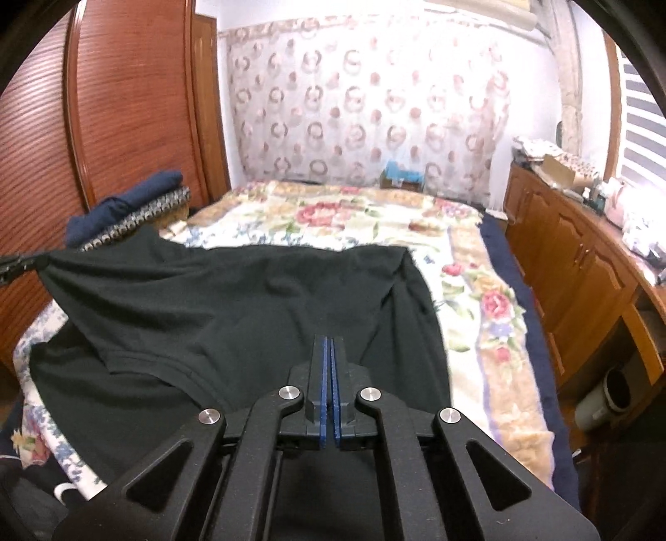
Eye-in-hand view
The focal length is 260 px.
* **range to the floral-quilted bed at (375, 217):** 44.2 in
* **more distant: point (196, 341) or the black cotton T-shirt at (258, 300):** the black cotton T-shirt at (258, 300)
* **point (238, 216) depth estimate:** 45.2 in
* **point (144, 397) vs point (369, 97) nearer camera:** point (144, 397)
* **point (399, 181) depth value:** 69.5 in
